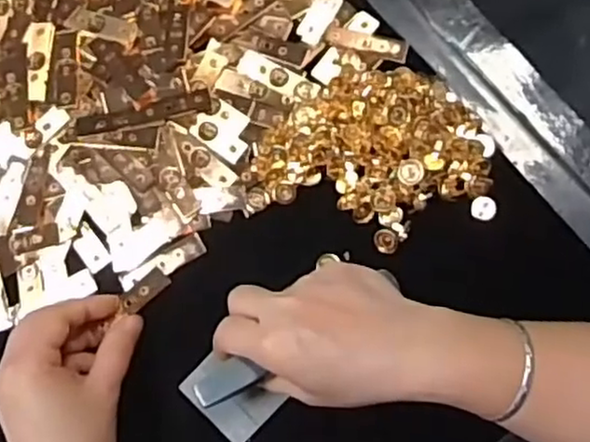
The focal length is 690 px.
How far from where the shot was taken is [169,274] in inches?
18.32

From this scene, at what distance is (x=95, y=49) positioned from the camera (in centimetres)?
49.0

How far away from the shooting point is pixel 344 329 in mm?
374

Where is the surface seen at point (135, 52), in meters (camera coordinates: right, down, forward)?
(-0.110, -0.116, 0.484)

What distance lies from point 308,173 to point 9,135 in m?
0.211

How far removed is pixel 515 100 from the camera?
47.2cm

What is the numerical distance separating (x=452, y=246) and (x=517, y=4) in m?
0.179

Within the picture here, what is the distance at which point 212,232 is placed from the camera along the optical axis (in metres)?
0.470

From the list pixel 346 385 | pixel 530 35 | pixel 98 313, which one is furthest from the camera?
pixel 530 35

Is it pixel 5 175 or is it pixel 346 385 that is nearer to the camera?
pixel 346 385

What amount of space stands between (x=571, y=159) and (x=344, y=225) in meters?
0.159

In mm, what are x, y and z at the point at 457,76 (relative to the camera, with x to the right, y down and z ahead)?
(112, -99, 479)

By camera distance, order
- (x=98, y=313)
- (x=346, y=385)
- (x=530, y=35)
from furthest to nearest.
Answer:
(x=530, y=35) > (x=98, y=313) > (x=346, y=385)

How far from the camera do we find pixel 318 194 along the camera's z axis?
1.526 feet

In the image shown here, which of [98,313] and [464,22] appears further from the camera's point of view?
[464,22]

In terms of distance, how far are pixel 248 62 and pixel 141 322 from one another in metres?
0.194

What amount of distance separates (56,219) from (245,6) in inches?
7.83

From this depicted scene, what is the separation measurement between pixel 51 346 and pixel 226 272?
0.120 metres

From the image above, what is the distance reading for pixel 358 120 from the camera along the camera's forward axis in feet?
1.530

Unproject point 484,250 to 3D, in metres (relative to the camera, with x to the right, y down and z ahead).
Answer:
(0.124, 0.020, 0.451)

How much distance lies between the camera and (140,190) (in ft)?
1.553

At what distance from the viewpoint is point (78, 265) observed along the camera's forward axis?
0.472 metres
